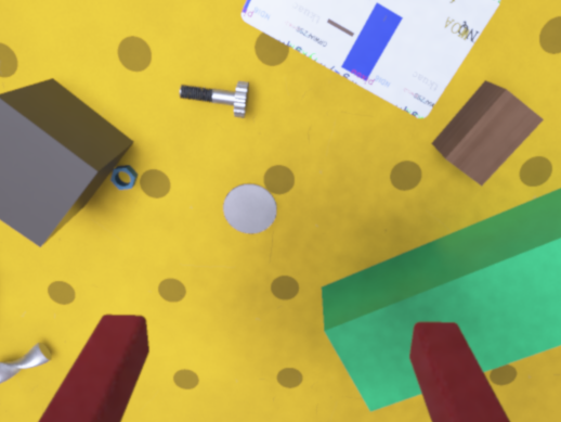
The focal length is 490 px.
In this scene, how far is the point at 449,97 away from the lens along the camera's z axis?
0.199 metres

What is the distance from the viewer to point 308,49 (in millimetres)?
193

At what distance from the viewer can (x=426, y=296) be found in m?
0.196

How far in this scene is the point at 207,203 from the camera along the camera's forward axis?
0.222 metres

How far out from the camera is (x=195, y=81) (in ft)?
0.659

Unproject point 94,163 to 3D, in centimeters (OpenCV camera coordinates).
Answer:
(-6.7, -1.7, 17.7)

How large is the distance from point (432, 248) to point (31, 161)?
6.58 inches

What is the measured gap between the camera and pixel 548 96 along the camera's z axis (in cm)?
19.7

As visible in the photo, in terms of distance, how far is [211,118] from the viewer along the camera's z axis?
8.13 inches

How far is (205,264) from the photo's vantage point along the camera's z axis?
0.235m

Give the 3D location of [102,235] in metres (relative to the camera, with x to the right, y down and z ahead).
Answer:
(-0.084, 0.012, 0.231)

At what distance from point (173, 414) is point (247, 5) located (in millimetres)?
217

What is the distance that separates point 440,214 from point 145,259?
0.459 ft

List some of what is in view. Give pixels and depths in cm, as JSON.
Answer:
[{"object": "card", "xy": [374, 15], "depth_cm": 18.7}, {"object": "coin", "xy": [250, 208], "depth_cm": 22.0}, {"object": "nut", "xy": [119, 181], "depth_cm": 21.7}, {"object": "bolt", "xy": [220, 97], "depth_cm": 19.3}, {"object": "block", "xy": [486, 131], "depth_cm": 18.1}]

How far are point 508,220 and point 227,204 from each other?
123 mm
